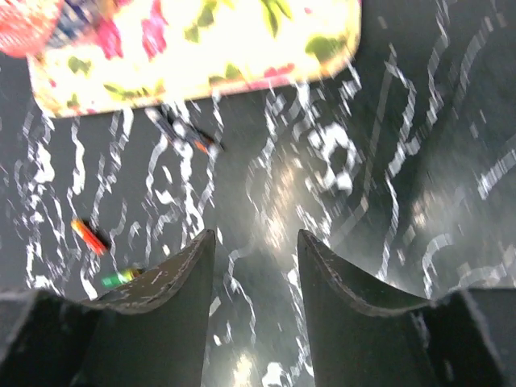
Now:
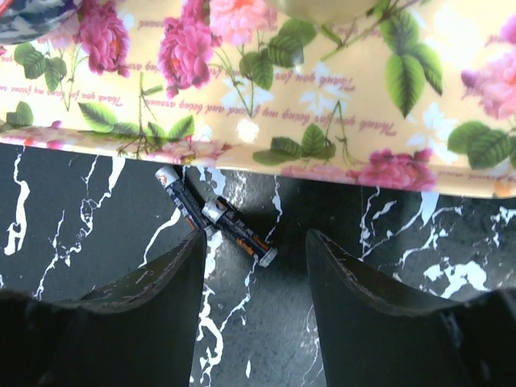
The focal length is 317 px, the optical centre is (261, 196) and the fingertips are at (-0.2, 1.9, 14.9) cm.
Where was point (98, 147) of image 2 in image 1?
[114, 104]
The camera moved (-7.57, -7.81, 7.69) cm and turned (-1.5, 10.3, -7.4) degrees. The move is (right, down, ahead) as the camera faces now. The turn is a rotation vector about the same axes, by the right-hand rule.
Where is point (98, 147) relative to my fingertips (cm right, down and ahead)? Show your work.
Match in image 1: (114, 104)
Lens distortion: small
Corrected for the turn = (114, 104) rotated by (1.5, -10.3, 7.4) degrees = (52, 60)
Disparity in y = 60 - 147 = -87 px
Pixels from centre = 60 - 196 = -136 px
Depth = (focal length * move down - pixels from centre * move ahead) / disparity = (317 * (-7.81) - (-136) * 7.69) / (-87) = (-2475.77 - (-1045.84)) / (-87) = -1429.93 / (-87) = 16.4 cm
Right of the camera = (x - centre x) * depth / focal length = (98 - 261) * 16.4 / 317 = -8.4 cm
Down from the camera = (y - centre y) * depth / focal length = (147 - 196) * 16.4 / 317 = -2.5 cm
Offset = (right, down, depth) - fingertips = (-8.4, -2.5, 16.4) - (-0.2, 1.9, 14.9) = (-8.2, -4.4, 1.5) cm
Between the fingers? no
